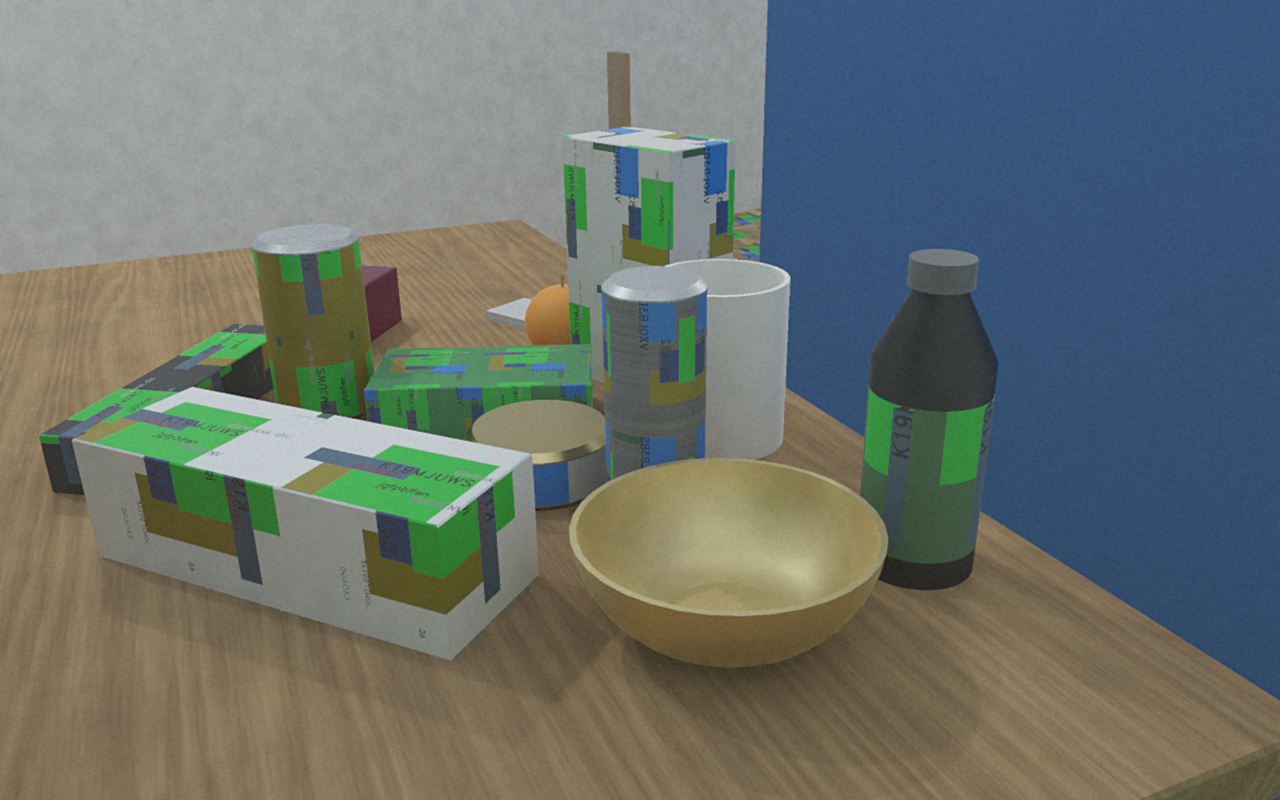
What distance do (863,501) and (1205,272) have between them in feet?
1.614

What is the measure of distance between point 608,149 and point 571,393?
165 mm

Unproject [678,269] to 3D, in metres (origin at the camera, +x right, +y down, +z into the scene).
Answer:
(0.020, -0.067, 0.538)

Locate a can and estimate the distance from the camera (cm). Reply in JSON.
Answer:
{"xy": [654, 367], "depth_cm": 51.3}

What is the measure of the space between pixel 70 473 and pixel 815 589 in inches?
16.75

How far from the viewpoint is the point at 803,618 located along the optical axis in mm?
403

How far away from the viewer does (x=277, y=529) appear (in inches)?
18.57

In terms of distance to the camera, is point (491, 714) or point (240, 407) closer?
point (491, 714)

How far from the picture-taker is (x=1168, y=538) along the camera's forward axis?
0.883 meters

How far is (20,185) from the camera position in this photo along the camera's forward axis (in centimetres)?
308.5

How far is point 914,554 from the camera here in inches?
19.48

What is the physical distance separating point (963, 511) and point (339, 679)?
290 millimetres

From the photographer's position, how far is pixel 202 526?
1.621 ft

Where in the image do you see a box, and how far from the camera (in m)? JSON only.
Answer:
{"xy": [316, 514], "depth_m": 0.457}

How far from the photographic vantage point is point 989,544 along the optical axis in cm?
54.0

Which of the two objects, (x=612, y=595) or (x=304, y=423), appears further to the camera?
(x=304, y=423)

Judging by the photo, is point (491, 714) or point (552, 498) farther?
point (552, 498)

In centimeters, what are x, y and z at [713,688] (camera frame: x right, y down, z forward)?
(3.1, 12.0, 43.5)

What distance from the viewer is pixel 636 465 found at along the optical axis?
0.536 meters
